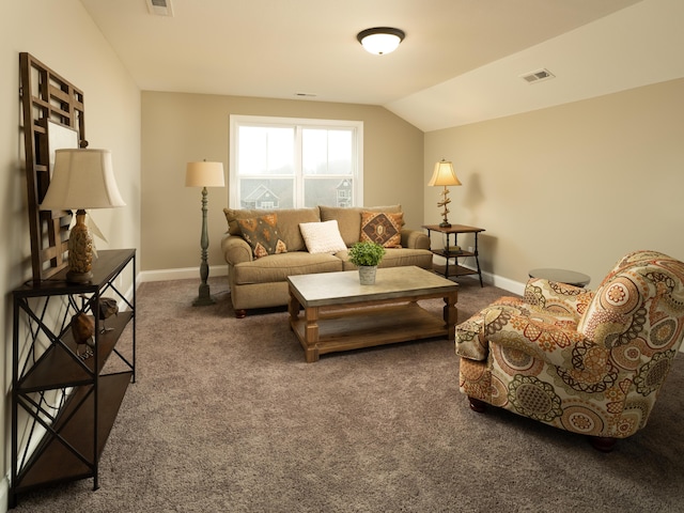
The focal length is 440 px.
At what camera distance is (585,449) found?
2.05 meters

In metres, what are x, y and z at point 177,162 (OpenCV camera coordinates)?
(-2.02, -1.15, 5.40)

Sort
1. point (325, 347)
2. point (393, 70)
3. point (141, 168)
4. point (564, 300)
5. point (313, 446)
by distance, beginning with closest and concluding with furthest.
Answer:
1. point (313, 446)
2. point (564, 300)
3. point (325, 347)
4. point (393, 70)
5. point (141, 168)

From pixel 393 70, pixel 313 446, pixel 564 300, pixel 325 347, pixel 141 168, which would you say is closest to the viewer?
pixel 313 446

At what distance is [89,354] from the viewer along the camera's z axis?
2121mm

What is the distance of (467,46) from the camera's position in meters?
3.53

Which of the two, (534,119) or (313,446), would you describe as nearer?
(313,446)

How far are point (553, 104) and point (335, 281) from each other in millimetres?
2714

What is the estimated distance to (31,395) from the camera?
6.39 ft

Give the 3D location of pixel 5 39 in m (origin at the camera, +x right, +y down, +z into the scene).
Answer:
(-1.25, -0.81, 1.63)

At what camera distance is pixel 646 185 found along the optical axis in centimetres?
337

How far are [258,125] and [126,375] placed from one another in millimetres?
4016

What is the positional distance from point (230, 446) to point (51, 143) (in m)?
1.60

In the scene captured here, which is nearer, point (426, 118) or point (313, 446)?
point (313, 446)

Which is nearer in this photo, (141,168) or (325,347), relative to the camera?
(325,347)

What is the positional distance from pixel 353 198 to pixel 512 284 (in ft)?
8.24

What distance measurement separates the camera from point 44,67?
1936mm

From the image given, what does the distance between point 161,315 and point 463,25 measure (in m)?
3.47

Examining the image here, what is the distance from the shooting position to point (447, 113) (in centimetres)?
546

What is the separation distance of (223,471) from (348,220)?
3.61 m

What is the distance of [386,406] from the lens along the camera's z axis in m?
2.44

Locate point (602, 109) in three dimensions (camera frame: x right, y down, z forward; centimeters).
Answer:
(220, -124, 371)

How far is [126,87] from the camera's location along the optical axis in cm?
429
